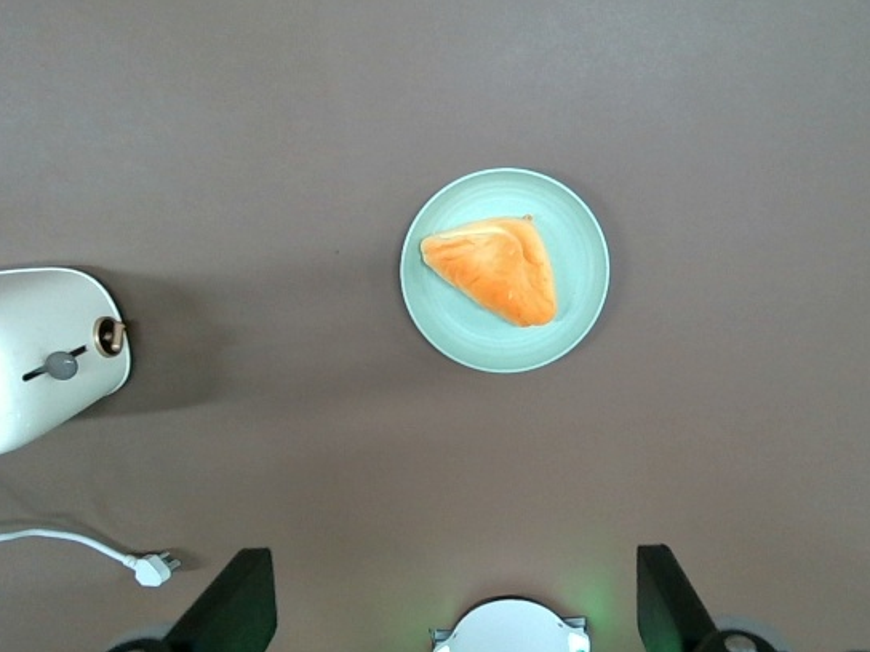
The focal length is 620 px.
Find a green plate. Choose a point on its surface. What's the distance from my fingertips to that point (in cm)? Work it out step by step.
Where the fingertips would meet: at (460, 542), depth ~ 15.5 cm
Green plate: at (506, 349), depth ~ 62.1 cm
Forward = object depth - fingertip depth = 62.1 - 15.5 = 46.6 cm
Right of the fingertips ~ 1.6 cm
Down from the fingertips ~ -3.4 cm
Distance = sqrt(forward**2 + right**2 + down**2) = sqrt(46.6**2 + 1.6**2 + (-3.4)**2) = 46.8 cm
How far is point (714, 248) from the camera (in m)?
0.608
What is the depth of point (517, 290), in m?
0.575
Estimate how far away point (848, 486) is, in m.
0.690
